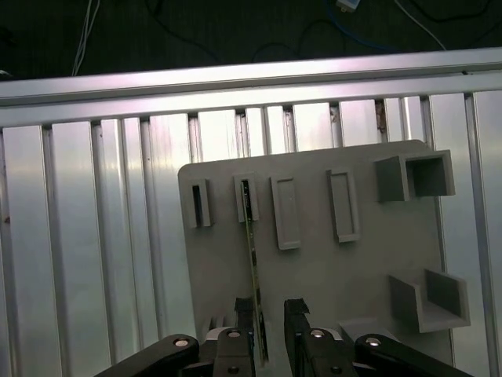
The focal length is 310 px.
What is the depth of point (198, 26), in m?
1.075
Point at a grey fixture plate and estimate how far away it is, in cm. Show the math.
Position in the image: (337, 275)
Edge pixels: (190, 276), (439, 251)
Size in pixels = √((439 - 190)² + (276 - 251)²) = 250 px
Actual size ≈ 20.6 cm
Depth = focal length · actual size / size in pixels = 310 · 20.6 / 250 = 25.5 cm
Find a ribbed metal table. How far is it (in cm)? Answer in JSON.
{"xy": [79, 236], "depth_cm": 25.1}
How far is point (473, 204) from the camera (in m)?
0.265
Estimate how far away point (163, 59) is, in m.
1.070
